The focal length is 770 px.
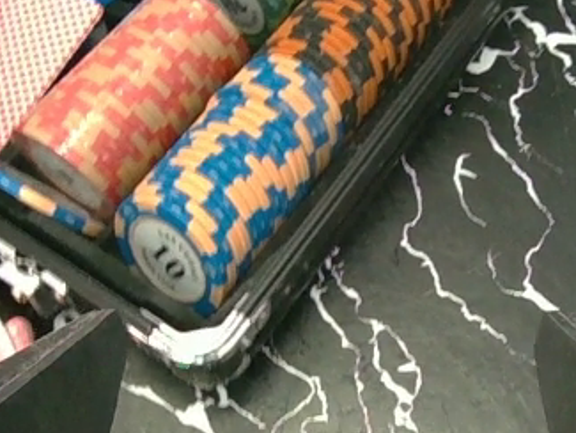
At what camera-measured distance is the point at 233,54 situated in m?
0.243

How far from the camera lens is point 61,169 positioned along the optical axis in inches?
8.84

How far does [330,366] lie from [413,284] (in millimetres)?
37

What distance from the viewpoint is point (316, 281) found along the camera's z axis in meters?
0.241

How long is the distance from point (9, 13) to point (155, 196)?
108 mm

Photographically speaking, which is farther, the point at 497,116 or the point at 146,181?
the point at 497,116

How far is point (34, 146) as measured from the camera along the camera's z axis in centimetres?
22.3

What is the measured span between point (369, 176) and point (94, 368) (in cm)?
11.5

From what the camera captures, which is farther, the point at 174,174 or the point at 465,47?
the point at 465,47

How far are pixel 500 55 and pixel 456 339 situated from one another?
0.112 m

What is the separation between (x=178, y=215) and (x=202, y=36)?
0.209 ft

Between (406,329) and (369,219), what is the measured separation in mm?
40

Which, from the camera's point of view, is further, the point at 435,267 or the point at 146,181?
the point at 435,267

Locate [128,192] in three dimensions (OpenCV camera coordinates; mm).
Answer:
(-46, -7, 227)

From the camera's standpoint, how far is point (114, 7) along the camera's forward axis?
27.5cm

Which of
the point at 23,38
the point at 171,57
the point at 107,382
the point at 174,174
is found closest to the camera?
the point at 107,382

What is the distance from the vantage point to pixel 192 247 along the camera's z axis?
0.676ft

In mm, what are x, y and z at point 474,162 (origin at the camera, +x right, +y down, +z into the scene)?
(64, -18, 258)

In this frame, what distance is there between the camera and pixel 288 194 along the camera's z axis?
0.218m

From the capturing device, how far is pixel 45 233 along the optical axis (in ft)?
0.694

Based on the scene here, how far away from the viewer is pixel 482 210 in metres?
0.249

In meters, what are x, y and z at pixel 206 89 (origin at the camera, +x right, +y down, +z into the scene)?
(-0.025, -0.039, 0.238)

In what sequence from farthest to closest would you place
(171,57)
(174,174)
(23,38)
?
1. (23,38)
2. (171,57)
3. (174,174)
